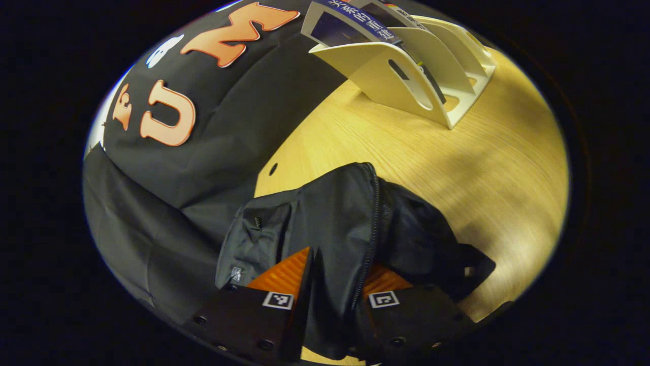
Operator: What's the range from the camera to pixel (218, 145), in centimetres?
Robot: 58.5 centimetres
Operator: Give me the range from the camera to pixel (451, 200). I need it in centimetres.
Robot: 13.4 centimetres
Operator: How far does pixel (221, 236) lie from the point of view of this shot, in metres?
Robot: 0.884 metres
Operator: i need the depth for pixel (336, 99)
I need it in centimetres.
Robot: 50.1 centimetres
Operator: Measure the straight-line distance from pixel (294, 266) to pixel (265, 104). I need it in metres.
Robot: 0.625 metres
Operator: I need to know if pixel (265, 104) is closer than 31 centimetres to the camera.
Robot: No
